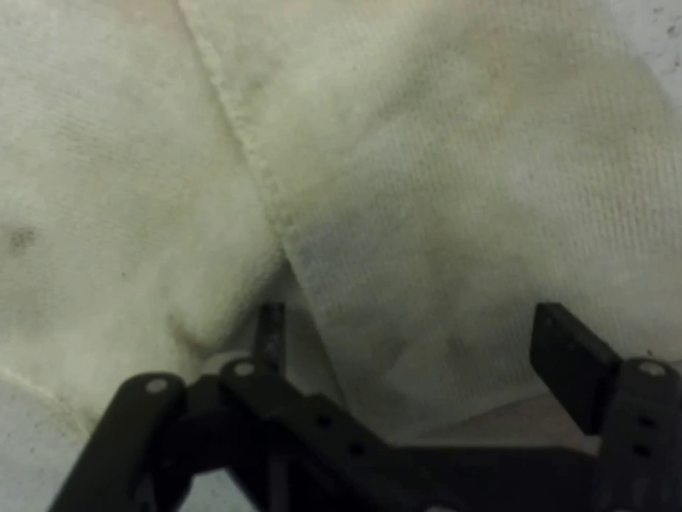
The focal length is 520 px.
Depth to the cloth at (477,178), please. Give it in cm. About 15.9 cm from the camera.
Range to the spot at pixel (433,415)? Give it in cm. The camera is 18.3 cm from the spot at pixel (433,415).
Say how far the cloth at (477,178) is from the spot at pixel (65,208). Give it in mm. I'd say 129 mm.
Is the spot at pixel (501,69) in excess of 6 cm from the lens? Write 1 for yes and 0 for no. 1
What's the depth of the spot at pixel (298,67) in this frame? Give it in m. Around 0.146 m.
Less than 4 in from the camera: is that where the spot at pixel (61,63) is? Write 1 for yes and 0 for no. 0
